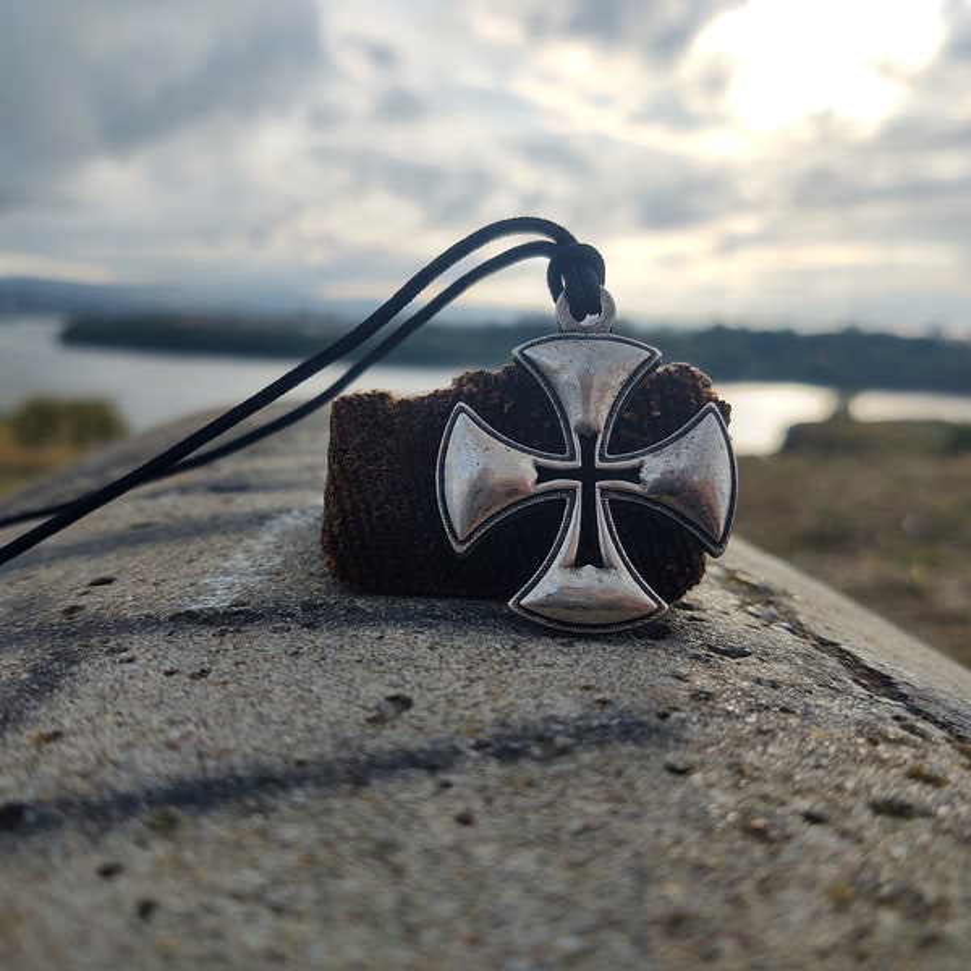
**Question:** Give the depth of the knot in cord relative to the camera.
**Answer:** 18.9 cm

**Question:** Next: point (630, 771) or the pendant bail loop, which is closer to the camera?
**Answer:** point (630, 771)

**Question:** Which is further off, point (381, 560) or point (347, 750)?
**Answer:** point (381, 560)

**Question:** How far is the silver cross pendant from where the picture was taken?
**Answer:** 17.6 cm

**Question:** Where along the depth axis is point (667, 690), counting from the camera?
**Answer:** 15.7 cm

